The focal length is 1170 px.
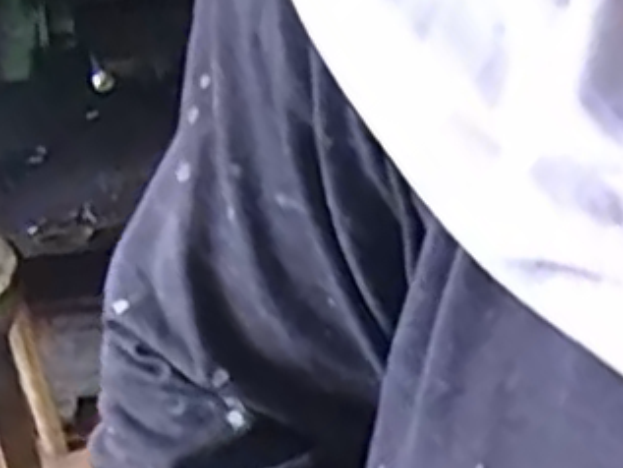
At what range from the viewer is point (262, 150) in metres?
0.30

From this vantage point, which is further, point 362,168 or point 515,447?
point 362,168

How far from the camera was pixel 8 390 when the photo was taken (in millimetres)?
1540

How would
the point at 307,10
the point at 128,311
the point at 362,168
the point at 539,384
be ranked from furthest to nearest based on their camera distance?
1. the point at 128,311
2. the point at 362,168
3. the point at 307,10
4. the point at 539,384

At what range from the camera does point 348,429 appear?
35.9 cm

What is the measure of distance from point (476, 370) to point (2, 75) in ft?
5.68

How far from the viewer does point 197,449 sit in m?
0.35

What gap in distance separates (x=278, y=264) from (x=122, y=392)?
8.6 centimetres

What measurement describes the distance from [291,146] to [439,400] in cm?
8.1

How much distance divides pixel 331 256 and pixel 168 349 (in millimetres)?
82

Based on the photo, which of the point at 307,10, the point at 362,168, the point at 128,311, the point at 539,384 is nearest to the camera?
the point at 539,384

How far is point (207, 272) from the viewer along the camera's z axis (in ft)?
1.10

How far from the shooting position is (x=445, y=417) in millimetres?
235

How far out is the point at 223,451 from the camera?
0.35m

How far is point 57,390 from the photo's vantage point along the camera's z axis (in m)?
1.92

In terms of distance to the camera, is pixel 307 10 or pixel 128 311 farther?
pixel 128 311

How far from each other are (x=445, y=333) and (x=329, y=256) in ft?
0.23

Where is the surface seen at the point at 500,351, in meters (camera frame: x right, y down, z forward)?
(0.036, 0.022, 0.224)

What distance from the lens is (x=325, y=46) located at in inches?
9.31

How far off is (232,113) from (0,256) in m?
1.34

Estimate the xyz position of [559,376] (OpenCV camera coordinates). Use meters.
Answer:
(0.045, 0.026, 0.213)

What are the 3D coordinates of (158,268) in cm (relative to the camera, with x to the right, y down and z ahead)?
(-4.9, 1.1, 37.2)
